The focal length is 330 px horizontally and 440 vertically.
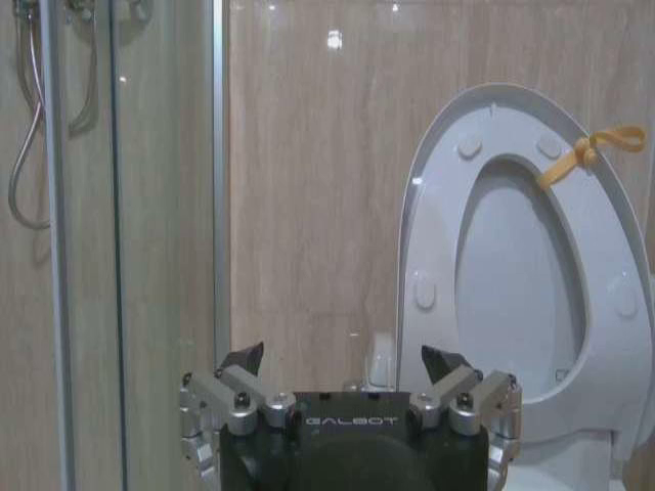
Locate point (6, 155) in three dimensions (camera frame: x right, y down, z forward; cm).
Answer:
(-78.8, -17.5, 80.6)

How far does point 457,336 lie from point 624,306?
22.1cm

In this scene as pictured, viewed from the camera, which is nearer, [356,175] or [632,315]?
[632,315]

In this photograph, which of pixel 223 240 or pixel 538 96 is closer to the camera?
pixel 538 96

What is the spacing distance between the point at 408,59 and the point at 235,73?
40.8 centimetres

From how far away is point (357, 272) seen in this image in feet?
2.517

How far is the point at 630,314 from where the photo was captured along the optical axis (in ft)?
1.450

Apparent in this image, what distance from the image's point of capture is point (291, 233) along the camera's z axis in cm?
77.7

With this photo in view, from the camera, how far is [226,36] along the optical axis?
2.483 feet

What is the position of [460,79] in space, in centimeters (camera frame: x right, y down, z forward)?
(30.3, -30.0, 76.5)

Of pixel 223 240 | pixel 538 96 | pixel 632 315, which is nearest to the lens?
pixel 632 315

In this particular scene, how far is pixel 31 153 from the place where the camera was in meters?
0.805

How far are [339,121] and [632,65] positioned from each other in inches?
26.05

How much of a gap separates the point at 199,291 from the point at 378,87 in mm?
530

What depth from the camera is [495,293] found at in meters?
0.549

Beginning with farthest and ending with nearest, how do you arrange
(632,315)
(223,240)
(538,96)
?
(223,240), (538,96), (632,315)

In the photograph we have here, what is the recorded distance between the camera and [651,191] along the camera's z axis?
727mm

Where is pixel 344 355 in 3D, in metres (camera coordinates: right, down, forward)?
(0.033, 0.180, 0.763)

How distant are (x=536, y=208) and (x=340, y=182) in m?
0.399

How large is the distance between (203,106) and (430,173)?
1.551ft

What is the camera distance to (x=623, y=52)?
73.0 centimetres

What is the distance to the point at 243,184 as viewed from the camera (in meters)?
0.783

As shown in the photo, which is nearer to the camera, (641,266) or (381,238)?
(641,266)
